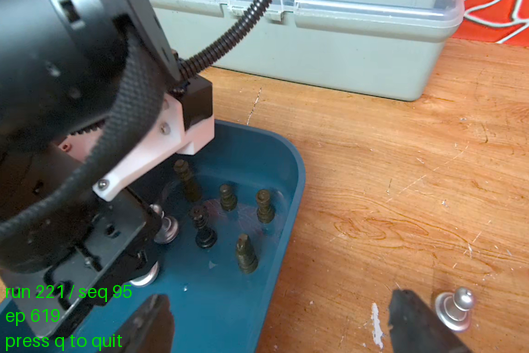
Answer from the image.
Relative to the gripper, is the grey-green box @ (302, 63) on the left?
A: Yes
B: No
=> B
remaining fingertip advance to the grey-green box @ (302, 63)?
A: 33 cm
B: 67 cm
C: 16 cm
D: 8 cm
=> A
